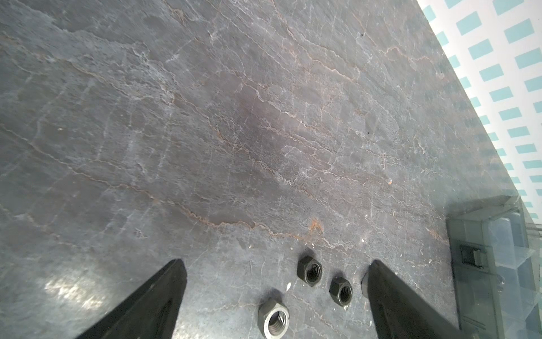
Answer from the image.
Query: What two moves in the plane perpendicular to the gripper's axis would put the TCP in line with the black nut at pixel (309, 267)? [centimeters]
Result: Aligning the claw with the black nut at pixel (309, 267) in the gripper's own frame takes 3.6 centimeters right and 8.0 centimeters down.
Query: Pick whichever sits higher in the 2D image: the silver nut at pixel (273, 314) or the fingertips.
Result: The fingertips are higher in the 2D image.
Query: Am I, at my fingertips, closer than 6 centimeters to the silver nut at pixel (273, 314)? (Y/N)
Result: N.
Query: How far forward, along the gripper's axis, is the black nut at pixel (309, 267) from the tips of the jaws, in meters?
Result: In the pointing direction, the distance still to close between the jaws and the black nut at pixel (309, 267) is 0.061 meters.
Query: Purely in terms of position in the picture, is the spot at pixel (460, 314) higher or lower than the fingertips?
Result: In the picture, the spot at pixel (460, 314) appears lower than the fingertips.
